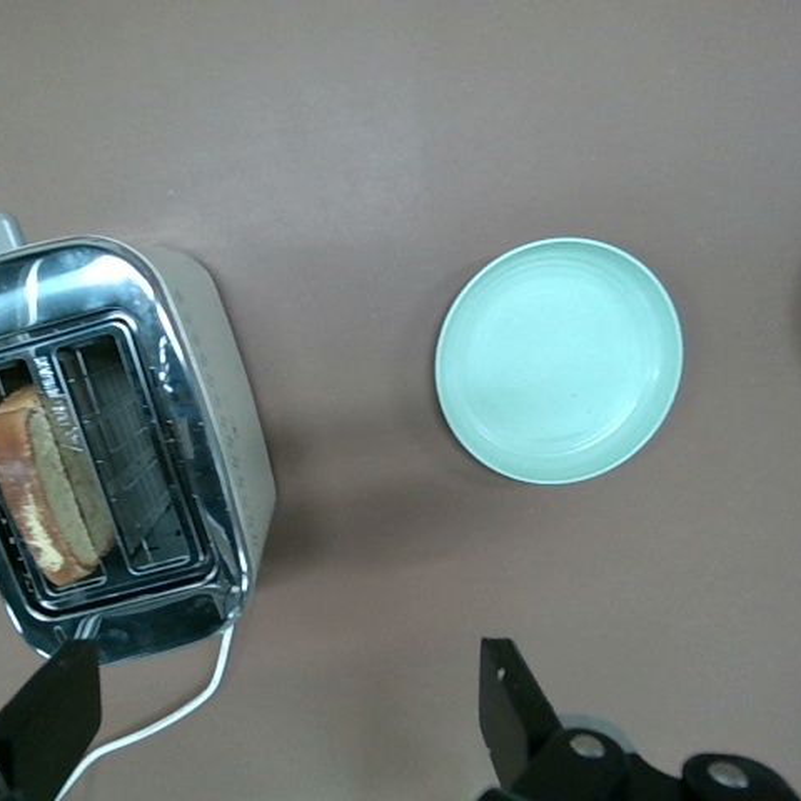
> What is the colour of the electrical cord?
White
> Order the pale green plate at (561, 359) and the silver toaster at (219, 401) by distance to the camera: which is closest?
the silver toaster
> Width of the pale green plate at (561, 359) greater than 0.08 m? Write 1 for yes and 0 for no.
1
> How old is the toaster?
Its age cannot be determined from the photo.
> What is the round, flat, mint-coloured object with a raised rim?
A plate
